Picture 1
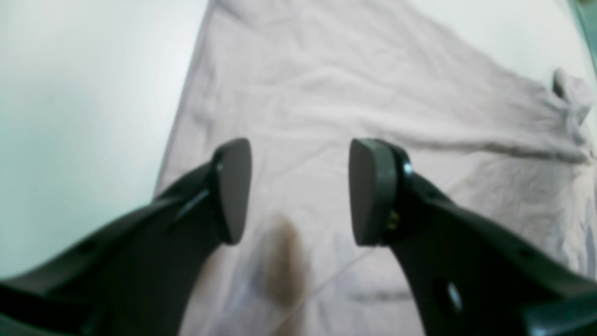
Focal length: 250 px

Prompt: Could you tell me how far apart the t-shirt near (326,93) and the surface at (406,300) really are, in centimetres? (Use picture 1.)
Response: Approx. 18.6 cm.

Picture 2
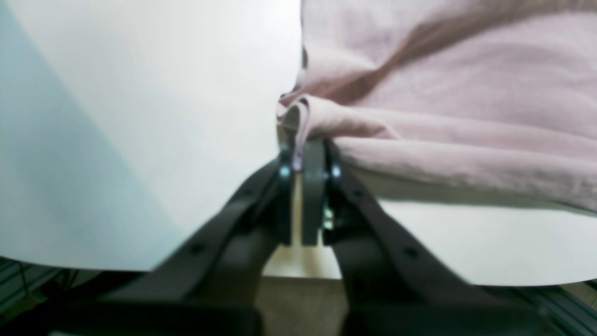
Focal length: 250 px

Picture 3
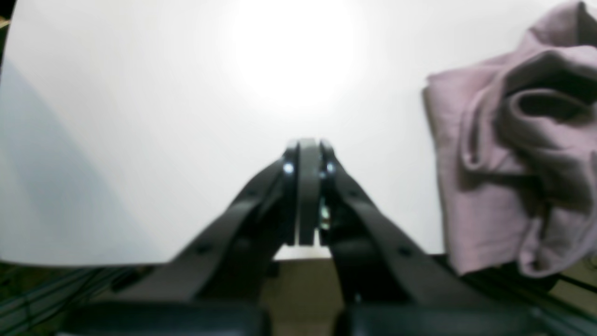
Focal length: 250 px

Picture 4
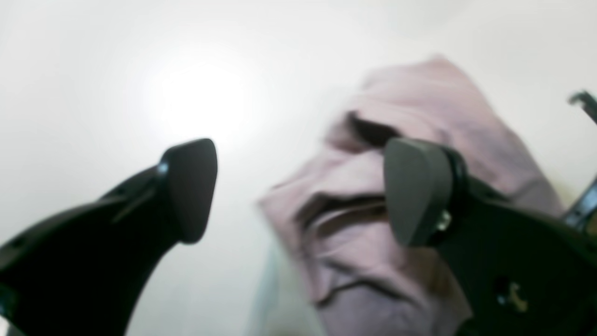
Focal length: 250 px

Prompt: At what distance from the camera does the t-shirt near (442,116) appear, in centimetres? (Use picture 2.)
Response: Approx. 15.3 cm.

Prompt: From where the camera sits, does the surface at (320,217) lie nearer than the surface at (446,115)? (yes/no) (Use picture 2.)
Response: Yes.

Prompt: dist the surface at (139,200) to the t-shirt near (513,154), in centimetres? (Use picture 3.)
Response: Approx. 29.1 cm.

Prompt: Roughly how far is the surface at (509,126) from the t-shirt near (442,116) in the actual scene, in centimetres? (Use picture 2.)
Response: Approx. 4.6 cm.

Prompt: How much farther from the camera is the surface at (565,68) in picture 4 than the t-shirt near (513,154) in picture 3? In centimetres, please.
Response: 5.0 cm.

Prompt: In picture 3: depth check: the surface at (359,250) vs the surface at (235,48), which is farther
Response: The surface at (235,48).

